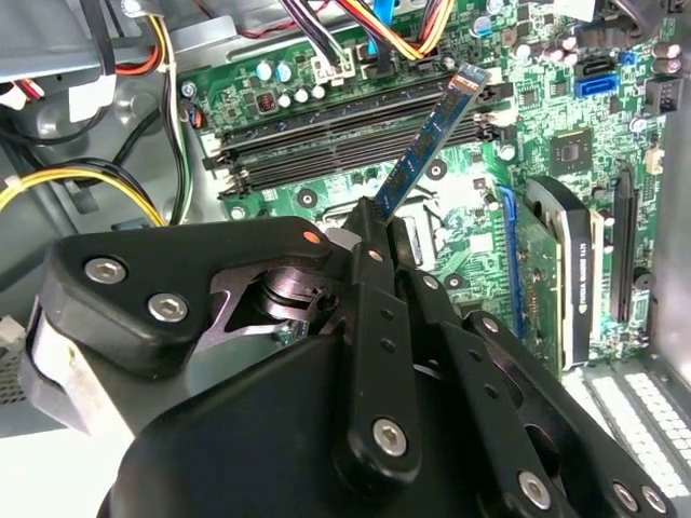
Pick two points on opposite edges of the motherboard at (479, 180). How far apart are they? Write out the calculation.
Real size ≈ 25.4 cm
Endpoints: (203, 148), (657, 202)
Size in pixels = √((657 - 203)² + (202 - 148)²) = 457 px
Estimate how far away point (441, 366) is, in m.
0.097
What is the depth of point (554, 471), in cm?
9.1
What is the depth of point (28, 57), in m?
0.127
